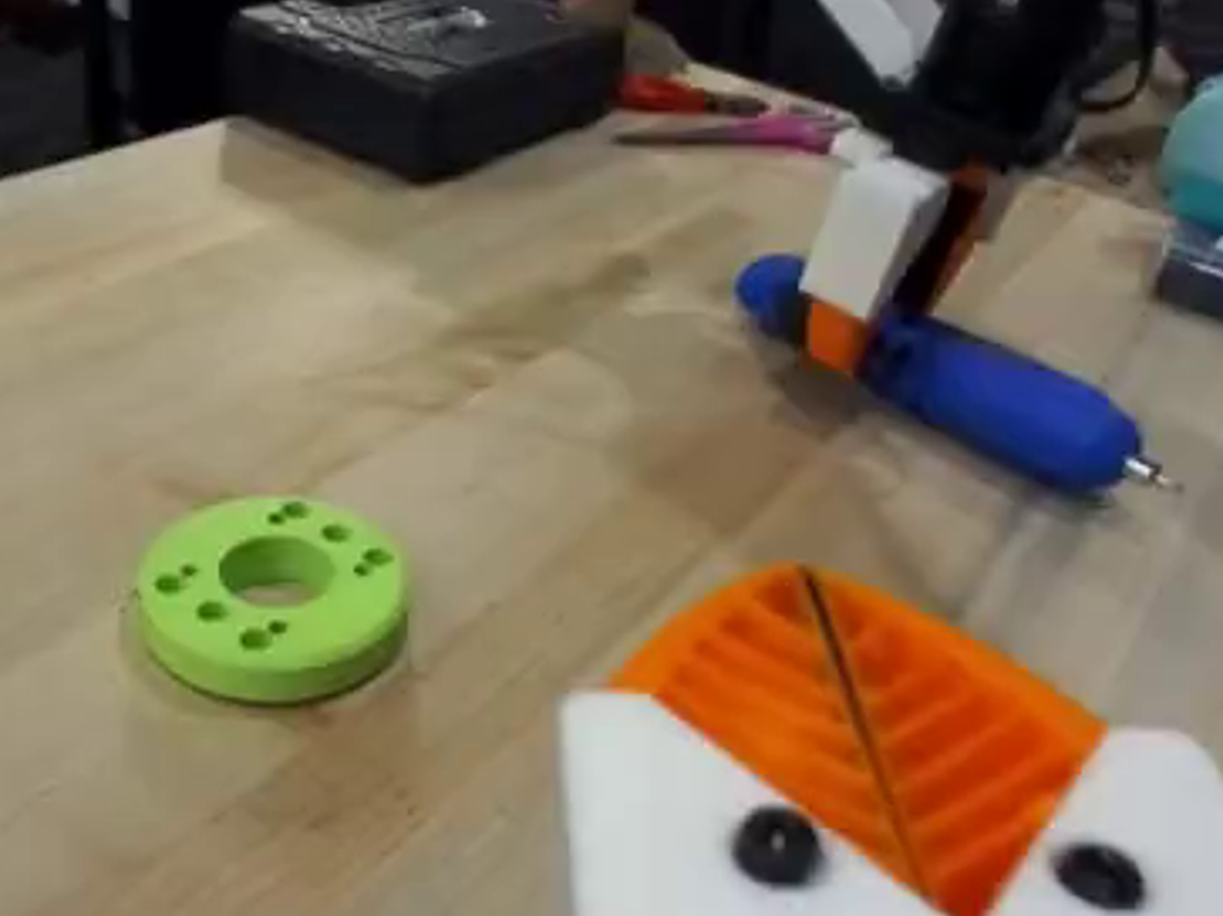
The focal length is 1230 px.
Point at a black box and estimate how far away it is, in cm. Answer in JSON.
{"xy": [443, 75], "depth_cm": 70.6}
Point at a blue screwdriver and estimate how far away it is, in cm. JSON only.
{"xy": [1029, 415], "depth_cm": 52.6}
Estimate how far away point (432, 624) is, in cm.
42.4
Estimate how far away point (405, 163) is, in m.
0.72
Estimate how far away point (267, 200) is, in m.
0.69
